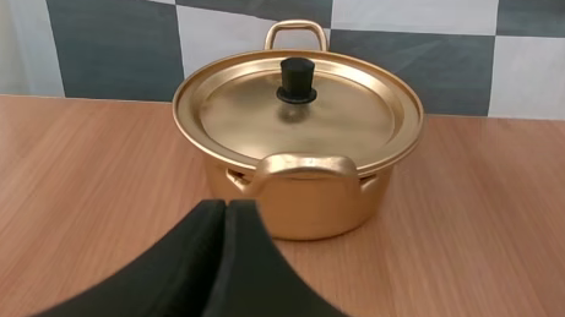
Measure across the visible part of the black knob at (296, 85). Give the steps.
Real size ≈ 3.2 cm
Endpoints: (296, 58), (296, 103)
Size in pixels = 103 − 58 = 45 px
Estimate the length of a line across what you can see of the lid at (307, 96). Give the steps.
Real size ≈ 17.2 cm
Endpoints: (177, 92), (418, 100)
Size in pixels = √((418 − 177)² + (100 − 92)²) = 241 px
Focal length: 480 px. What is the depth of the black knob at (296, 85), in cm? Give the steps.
Distance = focal length × real size ÷ size in pixels = 480 × 3.2 ÷ 45 = 34.1 cm
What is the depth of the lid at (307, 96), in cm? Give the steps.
Distance = focal length × real size ÷ size in pixels = 480 × 17.2 ÷ 241 = 34.3 cm
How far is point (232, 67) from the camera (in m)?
0.380
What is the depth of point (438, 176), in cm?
37.7
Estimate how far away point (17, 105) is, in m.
0.461
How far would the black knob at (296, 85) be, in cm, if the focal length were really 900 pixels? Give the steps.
Distance = focal length × real size ÷ size in pixels = 900 × 3.2 ÷ 45 = 64.0 cm
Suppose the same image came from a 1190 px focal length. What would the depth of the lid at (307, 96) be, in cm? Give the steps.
Distance = focal length × real size ÷ size in pixels = 1190 × 17.2 ÷ 241 = 84.9 cm
